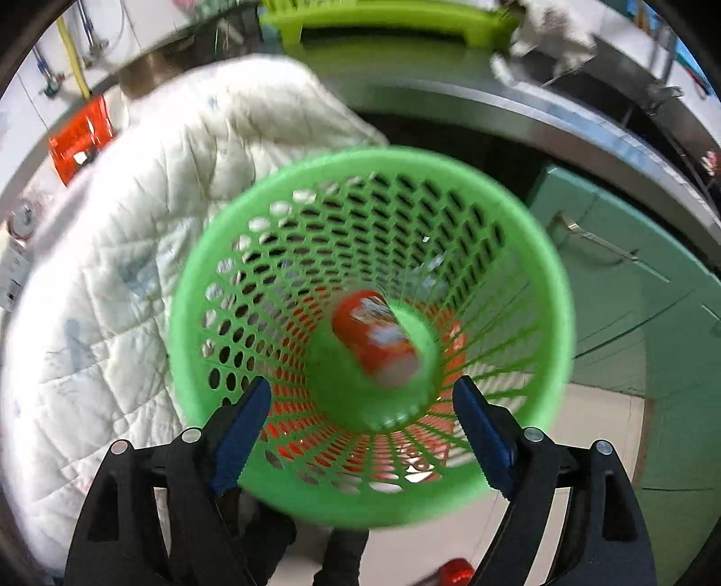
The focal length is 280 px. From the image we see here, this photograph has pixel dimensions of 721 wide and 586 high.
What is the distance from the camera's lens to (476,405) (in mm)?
90

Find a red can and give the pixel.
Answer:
(374, 343)

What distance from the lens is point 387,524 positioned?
10.6 cm

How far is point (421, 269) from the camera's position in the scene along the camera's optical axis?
314 millimetres

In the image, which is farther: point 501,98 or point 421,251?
point 421,251

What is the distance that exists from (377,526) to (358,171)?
255mm

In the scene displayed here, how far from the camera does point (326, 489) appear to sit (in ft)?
0.424

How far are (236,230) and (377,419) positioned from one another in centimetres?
27.7

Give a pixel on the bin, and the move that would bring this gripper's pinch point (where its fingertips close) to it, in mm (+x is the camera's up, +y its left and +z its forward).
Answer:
(518, 226), offset (96, -116, 44)

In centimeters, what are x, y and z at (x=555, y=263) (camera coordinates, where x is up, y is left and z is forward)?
(3.0, -13.5, 15.4)

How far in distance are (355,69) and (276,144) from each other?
0.410 ft

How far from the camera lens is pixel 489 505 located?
0.624m

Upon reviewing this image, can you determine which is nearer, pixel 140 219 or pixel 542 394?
pixel 542 394

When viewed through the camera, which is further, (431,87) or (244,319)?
(244,319)

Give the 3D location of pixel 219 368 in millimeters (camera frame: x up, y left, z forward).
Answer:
(-45, 103, 182)

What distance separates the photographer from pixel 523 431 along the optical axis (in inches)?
2.82

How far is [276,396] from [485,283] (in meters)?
0.228

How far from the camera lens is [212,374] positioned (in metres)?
0.180

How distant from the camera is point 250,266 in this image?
0.766 ft
